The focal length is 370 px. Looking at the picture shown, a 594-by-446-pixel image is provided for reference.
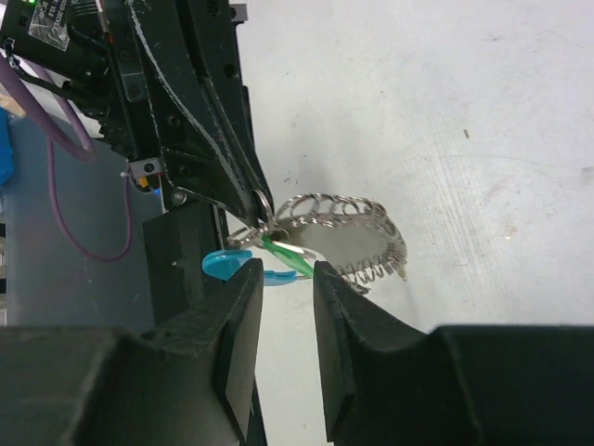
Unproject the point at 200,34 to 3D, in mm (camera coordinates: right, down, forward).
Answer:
(-48, -94, 183)

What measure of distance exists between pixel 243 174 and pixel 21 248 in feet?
2.564

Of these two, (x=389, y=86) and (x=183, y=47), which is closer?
(x=183, y=47)

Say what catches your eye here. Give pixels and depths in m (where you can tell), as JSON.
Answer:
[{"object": "green key", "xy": [286, 255], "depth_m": 0.176}, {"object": "coil", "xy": [357, 233]}]

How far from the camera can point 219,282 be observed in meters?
0.539

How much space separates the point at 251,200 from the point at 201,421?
118 mm

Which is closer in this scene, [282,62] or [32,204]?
[282,62]

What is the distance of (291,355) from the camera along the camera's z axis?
475mm

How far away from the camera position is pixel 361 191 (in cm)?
47.7

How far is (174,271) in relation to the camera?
57.0 centimetres

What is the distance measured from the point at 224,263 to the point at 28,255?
0.724 m

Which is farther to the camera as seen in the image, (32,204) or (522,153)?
(32,204)

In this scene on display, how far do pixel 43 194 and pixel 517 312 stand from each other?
0.846 m

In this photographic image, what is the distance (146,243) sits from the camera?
0.604m

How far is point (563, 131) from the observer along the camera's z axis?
1.301 feet

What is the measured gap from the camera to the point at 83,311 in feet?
2.099

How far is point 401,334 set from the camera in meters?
0.073

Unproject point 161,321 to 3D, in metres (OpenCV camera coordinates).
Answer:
(-0.206, 0.154, 0.564)
